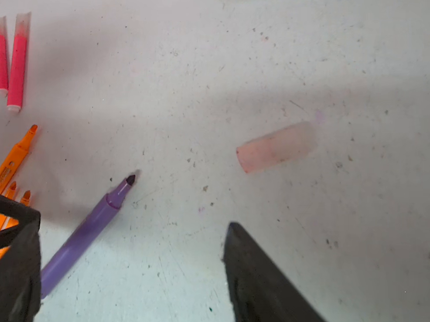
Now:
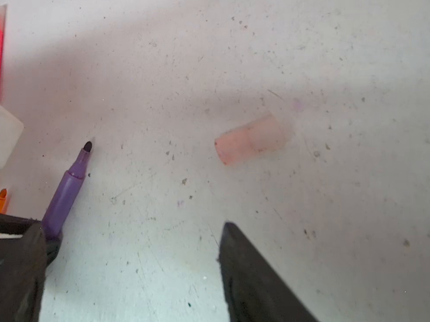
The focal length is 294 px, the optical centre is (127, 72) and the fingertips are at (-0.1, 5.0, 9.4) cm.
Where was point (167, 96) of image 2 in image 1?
[188, 105]
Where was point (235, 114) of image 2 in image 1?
[257, 123]
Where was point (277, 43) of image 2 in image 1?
[298, 54]
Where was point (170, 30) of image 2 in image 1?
[191, 40]
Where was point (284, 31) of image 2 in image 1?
[306, 43]
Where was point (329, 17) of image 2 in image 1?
[352, 30]
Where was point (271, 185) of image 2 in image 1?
[293, 194]
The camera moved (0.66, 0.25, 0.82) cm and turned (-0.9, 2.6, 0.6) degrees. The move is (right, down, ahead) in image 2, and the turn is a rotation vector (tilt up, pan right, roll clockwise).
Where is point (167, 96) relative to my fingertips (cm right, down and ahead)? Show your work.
In image 1: (188, 105)
Lens distortion: small
Corrected for the turn = (188, 105) rotated by (0.9, -2.6, -0.6) degrees = (174, 100)
Shift in x = 174 - 167 = 7 px, too small to triangulate
Depth by eye ≈ 21.3 cm
Right of the camera ≈ 3.0 cm
Down from the camera ≈ 1.6 cm
Offset = (right, down, depth) - fingertips = (3.0, 1.6, 21.3) - (-0.1, 5.0, 9.4) = (3.1, -3.4, 11.9) cm
Is that point where the fingertips would close? no
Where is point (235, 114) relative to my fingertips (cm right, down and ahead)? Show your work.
In image 1: (257, 123)
Lens distortion: small
Corrected for the turn = (257, 123) rotated by (0.9, -2.6, -0.6) degrees = (242, 116)
Shift in x = 242 - 235 = 7 px, too small to triangulate
Depth by eye ≈ 18.3 cm
Right of the camera ≈ 6.8 cm
Down from the camera ≈ 2.4 cm
Offset = (right, down, depth) - fingertips = (6.8, 2.4, 18.3) - (-0.1, 5.0, 9.4) = (6.9, -2.6, 8.9) cm
Is that point where the fingertips would close? no
